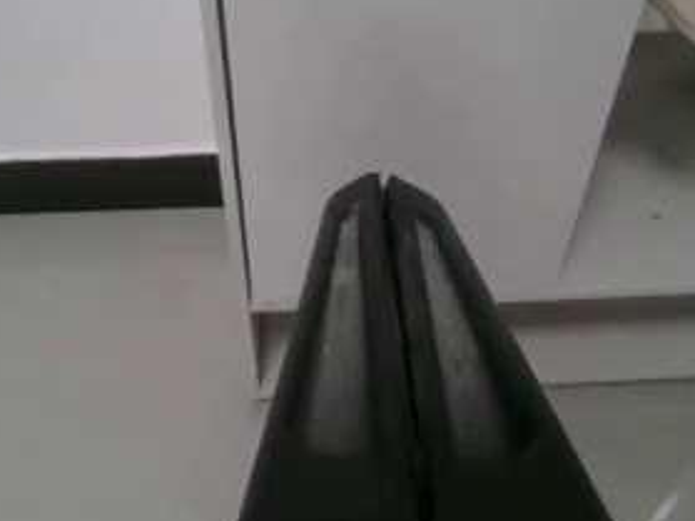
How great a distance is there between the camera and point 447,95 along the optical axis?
0.42 meters

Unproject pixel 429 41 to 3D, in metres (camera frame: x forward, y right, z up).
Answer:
(0.392, 0.039, 0.106)

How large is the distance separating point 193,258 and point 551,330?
0.30 metres

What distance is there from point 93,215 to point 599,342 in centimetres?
44.4

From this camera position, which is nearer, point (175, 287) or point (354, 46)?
point (354, 46)

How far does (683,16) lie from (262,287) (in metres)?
0.29

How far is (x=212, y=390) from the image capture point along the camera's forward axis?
62.4 centimetres

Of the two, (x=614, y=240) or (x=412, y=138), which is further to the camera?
(x=614, y=240)

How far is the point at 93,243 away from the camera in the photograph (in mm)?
705

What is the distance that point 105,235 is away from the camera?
711 millimetres

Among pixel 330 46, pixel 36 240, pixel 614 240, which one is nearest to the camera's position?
pixel 330 46

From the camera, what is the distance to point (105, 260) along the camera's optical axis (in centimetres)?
69.3

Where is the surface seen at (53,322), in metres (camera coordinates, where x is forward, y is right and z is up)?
(0.655, -0.241, -0.050)

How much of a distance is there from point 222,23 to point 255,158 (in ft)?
0.27

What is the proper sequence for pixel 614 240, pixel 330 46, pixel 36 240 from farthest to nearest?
pixel 36 240
pixel 614 240
pixel 330 46

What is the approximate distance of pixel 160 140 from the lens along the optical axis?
68.5 centimetres

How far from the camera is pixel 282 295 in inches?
20.37

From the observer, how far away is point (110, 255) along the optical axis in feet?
2.29

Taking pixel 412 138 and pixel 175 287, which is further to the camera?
pixel 175 287

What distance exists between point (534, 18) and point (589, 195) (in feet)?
0.77

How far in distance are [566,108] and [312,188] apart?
0.14m

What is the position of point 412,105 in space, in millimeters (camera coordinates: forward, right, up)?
(419, 32, 80)

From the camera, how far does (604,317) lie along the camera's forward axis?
2.169ft
